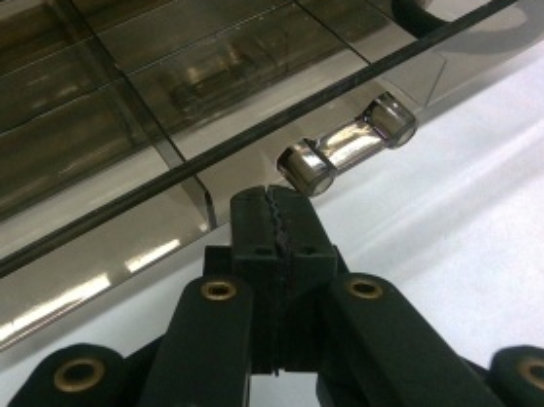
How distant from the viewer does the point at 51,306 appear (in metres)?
0.09

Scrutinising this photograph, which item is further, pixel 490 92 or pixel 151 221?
pixel 490 92

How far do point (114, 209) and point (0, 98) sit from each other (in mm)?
141

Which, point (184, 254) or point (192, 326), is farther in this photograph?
point (184, 254)

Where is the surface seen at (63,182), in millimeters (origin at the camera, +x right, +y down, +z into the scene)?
(-81, -8, 156)

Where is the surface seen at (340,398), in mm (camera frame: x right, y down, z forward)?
(11, 31, 68)

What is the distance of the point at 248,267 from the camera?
0.236ft

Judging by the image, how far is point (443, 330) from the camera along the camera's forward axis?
0.13 m

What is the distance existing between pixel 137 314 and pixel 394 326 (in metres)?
0.09

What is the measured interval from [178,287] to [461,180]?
10.4cm

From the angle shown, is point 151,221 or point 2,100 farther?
point 2,100

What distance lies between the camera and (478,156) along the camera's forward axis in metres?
0.16

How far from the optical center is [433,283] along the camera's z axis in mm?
135

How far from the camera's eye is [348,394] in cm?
6.7

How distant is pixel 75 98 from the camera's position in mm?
182

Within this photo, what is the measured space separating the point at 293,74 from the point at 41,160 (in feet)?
0.36

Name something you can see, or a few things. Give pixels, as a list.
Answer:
- black ring (470, 6)
- clear bar handle (346, 152)

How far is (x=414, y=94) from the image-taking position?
0.407ft
